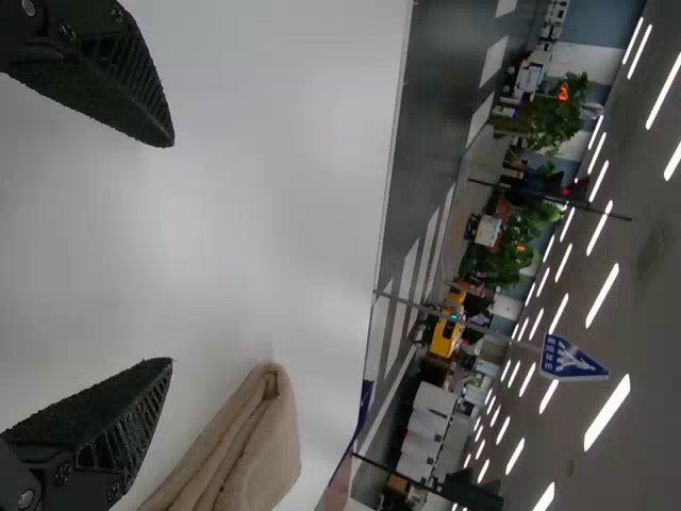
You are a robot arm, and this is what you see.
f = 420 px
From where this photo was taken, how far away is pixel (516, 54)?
27.0 feet.
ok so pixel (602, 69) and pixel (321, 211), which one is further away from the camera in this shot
Pixel (602, 69).
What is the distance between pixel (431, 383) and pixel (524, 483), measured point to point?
9.4 feet.
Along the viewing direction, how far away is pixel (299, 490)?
2.4 feet.
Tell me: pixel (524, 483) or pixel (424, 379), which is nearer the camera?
Pixel (524, 483).
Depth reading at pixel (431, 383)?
29.8 feet.
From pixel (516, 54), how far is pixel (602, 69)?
6.9 feet.
